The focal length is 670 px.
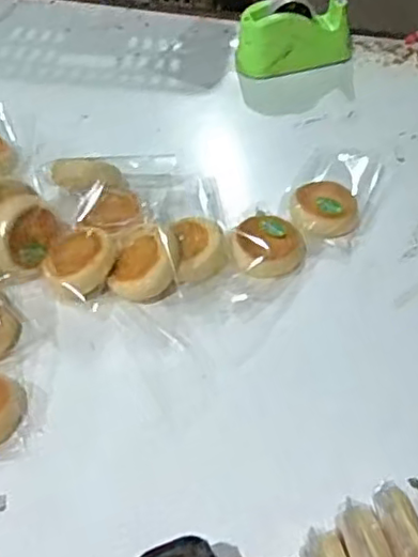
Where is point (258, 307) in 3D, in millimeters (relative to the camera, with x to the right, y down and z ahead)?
(60, 35, 823)

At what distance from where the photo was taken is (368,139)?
1.040 meters

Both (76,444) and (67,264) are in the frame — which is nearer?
(76,444)

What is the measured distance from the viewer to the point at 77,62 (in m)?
1.181

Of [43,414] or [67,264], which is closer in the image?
[43,414]

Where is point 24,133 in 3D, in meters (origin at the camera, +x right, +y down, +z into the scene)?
(-0.274, -0.217, 1.022)

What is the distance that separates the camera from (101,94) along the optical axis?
111.1 cm

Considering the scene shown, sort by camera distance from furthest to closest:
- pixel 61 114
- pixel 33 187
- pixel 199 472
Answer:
1. pixel 61 114
2. pixel 33 187
3. pixel 199 472

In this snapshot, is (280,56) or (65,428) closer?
(65,428)

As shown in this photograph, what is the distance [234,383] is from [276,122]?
0.508 metres

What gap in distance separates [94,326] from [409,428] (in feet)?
1.231

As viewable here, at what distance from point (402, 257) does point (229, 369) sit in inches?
11.03

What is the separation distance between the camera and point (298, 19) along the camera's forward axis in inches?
43.86

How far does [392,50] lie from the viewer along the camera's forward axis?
3.895 feet

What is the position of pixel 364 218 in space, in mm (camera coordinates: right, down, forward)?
(211, -81, 899)

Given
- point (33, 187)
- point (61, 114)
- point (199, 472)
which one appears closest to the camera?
point (199, 472)

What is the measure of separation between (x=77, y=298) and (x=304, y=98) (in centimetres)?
54.5

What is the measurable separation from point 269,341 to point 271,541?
225 mm

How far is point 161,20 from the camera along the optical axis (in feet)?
4.167

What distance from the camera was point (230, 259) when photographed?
84.7 cm

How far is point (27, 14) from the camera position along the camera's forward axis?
4.251ft

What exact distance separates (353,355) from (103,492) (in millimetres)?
314

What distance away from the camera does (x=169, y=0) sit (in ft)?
4.878
